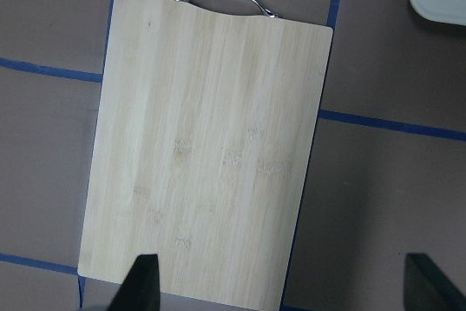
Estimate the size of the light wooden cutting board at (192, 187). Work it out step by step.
Real span ≈ 32.7 cm
Edge pixels: (174, 293), (223, 14)
Apparent span = √((223 - 174)² + (293 - 14)²) = 283 px
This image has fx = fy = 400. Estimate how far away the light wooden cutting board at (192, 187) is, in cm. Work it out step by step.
Distance from the camera = focal length · real span / apparent span = 400 · 32.7 / 283 = 46.2 cm
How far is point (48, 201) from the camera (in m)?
0.482
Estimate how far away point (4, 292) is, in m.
0.498
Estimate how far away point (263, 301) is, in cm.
47.3
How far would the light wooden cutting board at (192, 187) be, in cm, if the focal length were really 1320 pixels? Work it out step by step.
Distance from the camera = focal length · real span / apparent span = 1320 · 32.7 / 283 = 152.5 cm
